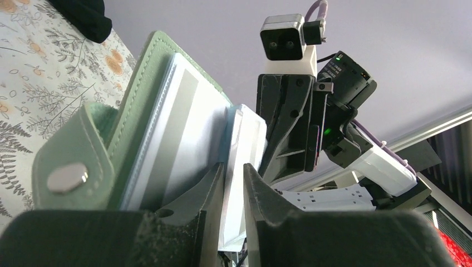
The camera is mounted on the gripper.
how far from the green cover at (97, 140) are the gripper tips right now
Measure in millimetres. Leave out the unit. 83
